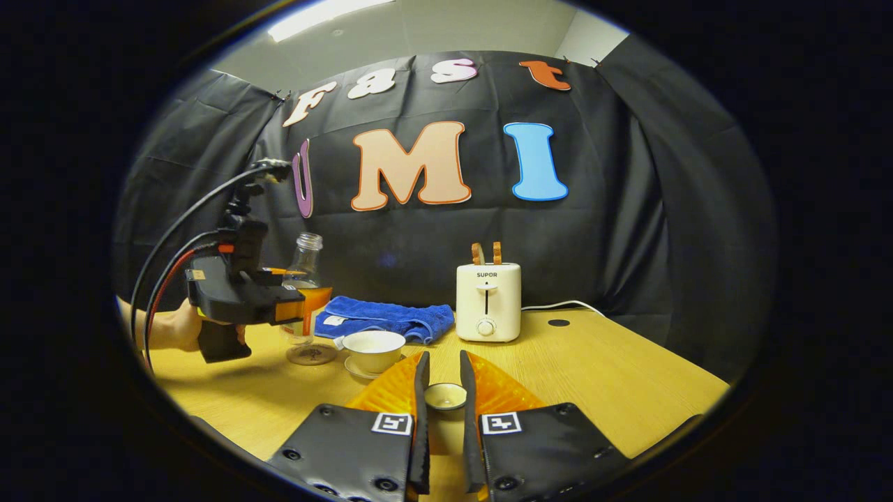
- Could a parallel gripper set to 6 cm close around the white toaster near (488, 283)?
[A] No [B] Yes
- [A]
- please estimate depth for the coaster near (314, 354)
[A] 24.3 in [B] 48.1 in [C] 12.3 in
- [C]
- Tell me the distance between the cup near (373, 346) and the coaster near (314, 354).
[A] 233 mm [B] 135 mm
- [B]
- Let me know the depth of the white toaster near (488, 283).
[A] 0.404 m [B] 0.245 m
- [A]
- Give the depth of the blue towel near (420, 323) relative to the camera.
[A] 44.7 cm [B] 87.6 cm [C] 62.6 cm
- [A]
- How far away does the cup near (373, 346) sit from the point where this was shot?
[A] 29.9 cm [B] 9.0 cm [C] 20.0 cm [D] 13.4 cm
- [A]
